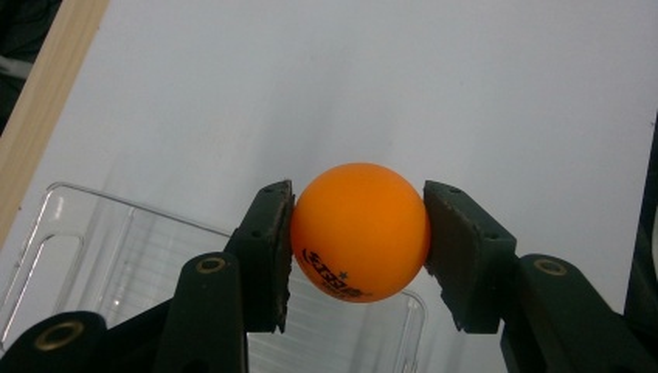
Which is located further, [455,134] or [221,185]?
[221,185]

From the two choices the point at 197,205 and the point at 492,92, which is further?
the point at 197,205

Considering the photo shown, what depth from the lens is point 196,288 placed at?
5.9 centimetres

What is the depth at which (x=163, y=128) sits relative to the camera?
0.32 metres

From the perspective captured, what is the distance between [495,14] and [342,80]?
0.13m

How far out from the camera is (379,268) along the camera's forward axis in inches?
2.87

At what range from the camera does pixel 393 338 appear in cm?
24.0

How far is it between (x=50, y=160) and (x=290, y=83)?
258mm

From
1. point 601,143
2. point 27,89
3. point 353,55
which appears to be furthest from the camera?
point 27,89

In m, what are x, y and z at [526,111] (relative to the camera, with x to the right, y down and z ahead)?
(0.148, -0.057, 0.251)

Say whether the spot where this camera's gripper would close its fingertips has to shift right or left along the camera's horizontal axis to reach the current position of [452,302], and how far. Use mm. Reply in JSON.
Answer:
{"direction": "right", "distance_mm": 19}

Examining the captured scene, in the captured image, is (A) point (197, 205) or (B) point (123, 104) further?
(B) point (123, 104)

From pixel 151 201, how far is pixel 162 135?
2.43 inches

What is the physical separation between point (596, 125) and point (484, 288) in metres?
0.24

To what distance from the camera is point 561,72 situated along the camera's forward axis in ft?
0.82

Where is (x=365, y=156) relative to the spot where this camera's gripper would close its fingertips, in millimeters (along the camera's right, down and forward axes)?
(19, -32, 157)

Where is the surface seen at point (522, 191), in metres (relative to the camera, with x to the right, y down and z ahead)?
(0.139, 0.004, 0.242)

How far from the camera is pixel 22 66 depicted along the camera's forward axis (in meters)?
1.28

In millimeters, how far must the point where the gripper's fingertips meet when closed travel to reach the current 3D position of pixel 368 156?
161

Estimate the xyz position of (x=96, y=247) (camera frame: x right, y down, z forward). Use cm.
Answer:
(-21.2, 5.6, 30.5)

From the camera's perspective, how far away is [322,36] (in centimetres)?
29.9

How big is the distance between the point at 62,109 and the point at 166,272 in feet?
0.70

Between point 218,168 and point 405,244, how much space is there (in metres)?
0.25

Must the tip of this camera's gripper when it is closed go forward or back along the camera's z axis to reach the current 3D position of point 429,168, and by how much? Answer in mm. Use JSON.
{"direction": "forward", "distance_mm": 145}

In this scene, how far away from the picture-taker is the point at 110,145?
324 mm

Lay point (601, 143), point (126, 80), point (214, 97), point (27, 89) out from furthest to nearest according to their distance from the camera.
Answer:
point (27, 89)
point (126, 80)
point (214, 97)
point (601, 143)

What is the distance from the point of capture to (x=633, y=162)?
0.755 feet
